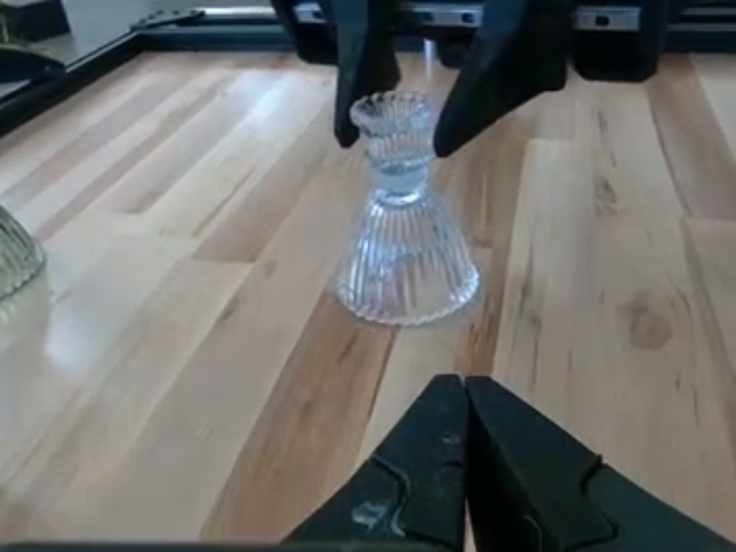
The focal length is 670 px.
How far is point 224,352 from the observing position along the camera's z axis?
1.012 ft

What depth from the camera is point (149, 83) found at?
65.6 cm

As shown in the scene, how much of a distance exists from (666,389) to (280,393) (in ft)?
0.520

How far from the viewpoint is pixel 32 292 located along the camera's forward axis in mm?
363

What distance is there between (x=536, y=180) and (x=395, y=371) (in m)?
0.195

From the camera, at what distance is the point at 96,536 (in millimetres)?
230

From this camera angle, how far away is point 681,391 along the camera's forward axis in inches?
10.27

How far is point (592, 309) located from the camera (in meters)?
0.311

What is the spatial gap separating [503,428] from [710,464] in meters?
0.188

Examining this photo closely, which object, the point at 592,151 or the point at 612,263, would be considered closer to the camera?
the point at 612,263

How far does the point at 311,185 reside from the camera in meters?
0.445

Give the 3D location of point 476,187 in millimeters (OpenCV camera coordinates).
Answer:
(69, -56, 423)

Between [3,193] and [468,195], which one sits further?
[3,193]

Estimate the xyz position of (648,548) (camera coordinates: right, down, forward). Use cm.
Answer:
(2.4, 2.3, 5.5)

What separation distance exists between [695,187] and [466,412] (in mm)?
371

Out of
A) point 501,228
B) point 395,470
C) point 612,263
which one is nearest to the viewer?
point 395,470

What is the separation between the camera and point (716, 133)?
1.516 feet

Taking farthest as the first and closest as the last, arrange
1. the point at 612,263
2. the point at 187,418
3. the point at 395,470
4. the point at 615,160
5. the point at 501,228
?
the point at 615,160 → the point at 501,228 → the point at 612,263 → the point at 187,418 → the point at 395,470

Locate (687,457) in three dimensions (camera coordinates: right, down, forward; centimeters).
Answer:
(11.6, 6.6, 23.3)

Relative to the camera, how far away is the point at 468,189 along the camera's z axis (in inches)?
16.57

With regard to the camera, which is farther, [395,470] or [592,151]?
[592,151]

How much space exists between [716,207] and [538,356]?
0.174 meters

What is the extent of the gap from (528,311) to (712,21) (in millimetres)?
466
